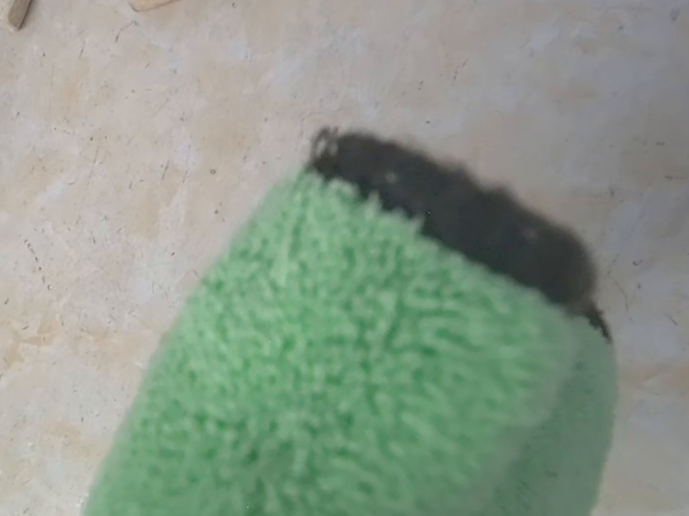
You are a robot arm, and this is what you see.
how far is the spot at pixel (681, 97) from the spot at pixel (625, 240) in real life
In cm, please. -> 5.6 cm.
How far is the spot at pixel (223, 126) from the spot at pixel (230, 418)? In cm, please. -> 28.3 cm.
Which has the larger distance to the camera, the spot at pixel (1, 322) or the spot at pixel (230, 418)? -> The spot at pixel (1, 322).
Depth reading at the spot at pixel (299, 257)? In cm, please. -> 6.3 cm.
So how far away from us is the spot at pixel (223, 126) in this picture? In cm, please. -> 32.9 cm.
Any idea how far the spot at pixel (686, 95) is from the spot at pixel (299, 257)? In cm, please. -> 27.2 cm.
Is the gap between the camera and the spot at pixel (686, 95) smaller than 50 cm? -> Yes.
